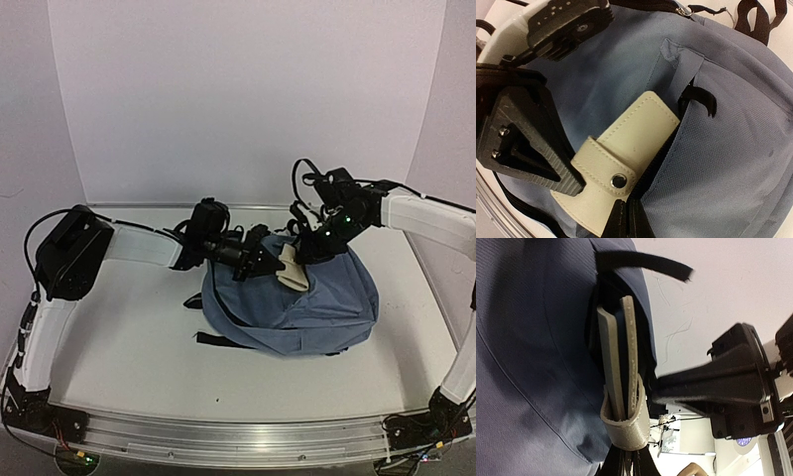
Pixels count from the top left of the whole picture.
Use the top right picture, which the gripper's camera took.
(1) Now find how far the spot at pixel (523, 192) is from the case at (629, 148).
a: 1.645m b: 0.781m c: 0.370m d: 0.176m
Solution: d
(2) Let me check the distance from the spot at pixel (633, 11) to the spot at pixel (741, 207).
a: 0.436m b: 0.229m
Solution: b
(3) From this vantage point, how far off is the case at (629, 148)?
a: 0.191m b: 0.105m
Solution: b
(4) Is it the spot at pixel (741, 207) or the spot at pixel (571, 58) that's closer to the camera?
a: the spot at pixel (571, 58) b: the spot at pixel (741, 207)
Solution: b
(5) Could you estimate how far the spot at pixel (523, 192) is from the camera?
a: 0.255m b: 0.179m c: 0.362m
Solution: b
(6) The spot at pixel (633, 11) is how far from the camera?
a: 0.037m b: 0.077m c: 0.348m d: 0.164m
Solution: d
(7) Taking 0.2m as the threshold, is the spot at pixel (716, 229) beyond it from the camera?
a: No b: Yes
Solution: a
